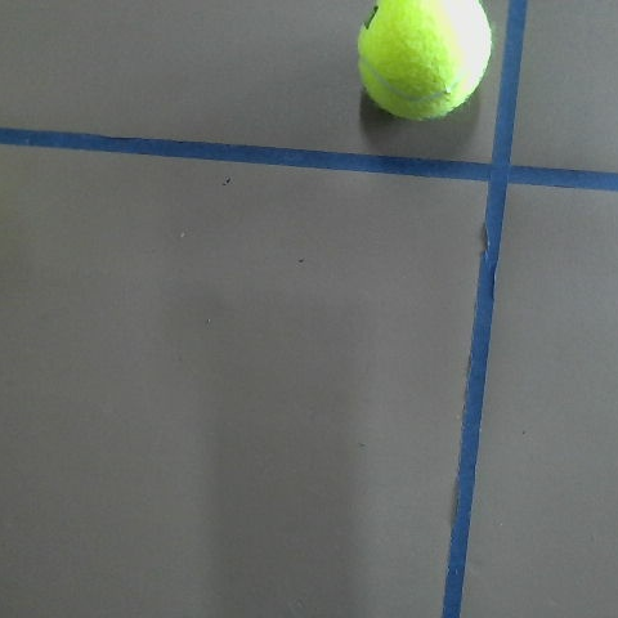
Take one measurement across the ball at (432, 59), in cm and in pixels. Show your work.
True span: about 6.4 cm
Edge pixels: (359, 59), (488, 59)
Apparent span = 488 - 359 = 129 px
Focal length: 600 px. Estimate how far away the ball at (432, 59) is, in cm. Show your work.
Distance = focal length * true span / apparent span = 600 * 6.4 / 129 = 29.8 cm
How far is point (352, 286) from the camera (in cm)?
35.1
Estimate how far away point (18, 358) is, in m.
0.375
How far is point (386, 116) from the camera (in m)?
0.345
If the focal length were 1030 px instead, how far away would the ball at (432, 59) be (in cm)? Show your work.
Distance = focal length * true span / apparent span = 1030 * 6.4 / 129 = 51.1 cm
